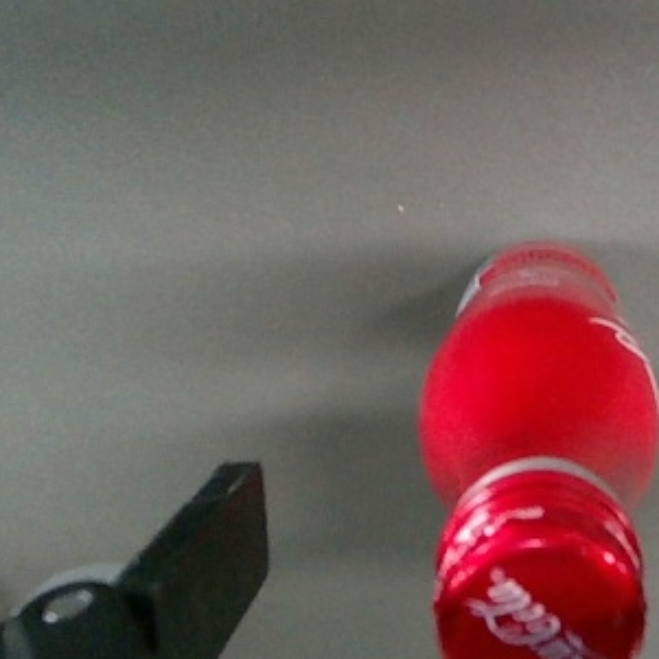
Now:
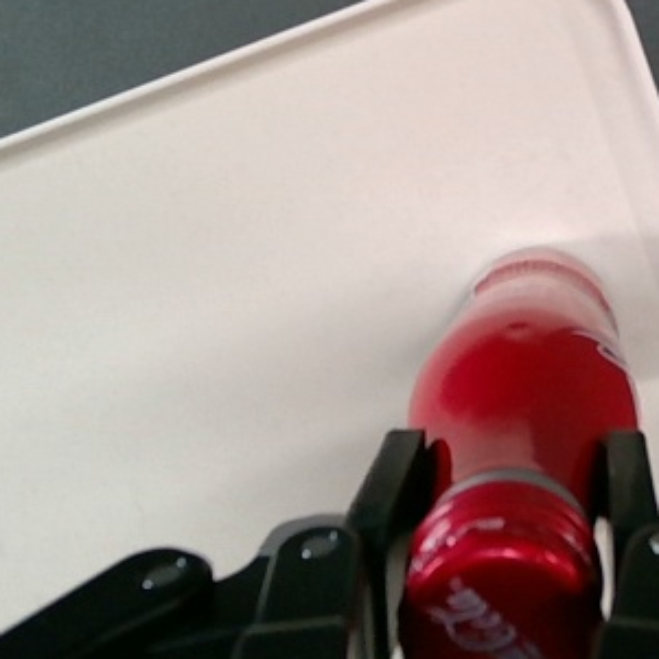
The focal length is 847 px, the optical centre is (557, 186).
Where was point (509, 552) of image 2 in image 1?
moved
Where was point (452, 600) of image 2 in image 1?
moved
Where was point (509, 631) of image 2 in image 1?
moved
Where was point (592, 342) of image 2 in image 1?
moved
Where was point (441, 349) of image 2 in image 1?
moved
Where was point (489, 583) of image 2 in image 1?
moved
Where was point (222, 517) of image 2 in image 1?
out of view
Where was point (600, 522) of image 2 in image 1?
moved
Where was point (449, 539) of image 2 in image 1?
moved
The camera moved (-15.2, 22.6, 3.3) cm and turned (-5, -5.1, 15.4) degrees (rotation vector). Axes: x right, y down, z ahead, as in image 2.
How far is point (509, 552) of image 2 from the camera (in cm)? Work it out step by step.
Same point in image 1: it moved, so can't triangulate
Estimated depth ≈ 11.3 cm
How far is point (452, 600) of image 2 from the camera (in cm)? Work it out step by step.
Same point in image 1: it moved, so can't triangulate
Estimated depth ≈ 11.4 cm
